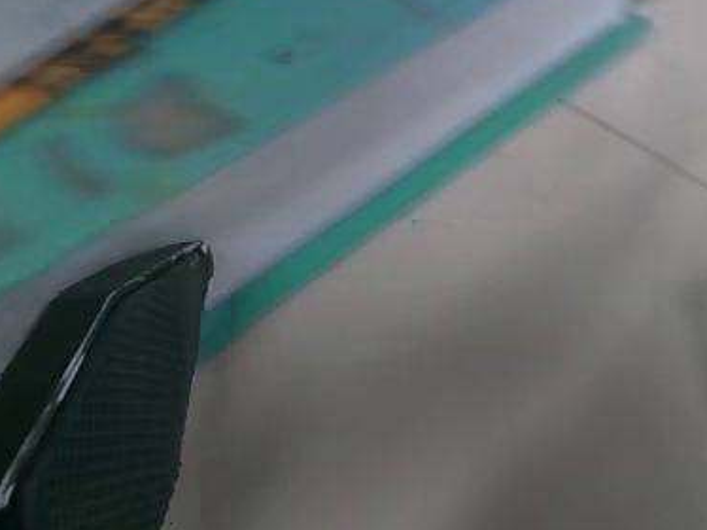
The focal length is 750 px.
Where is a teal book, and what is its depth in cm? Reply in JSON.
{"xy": [326, 89], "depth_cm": 10.5}
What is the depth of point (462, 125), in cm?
13.9
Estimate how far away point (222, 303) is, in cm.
11.1
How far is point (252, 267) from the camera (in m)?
0.11
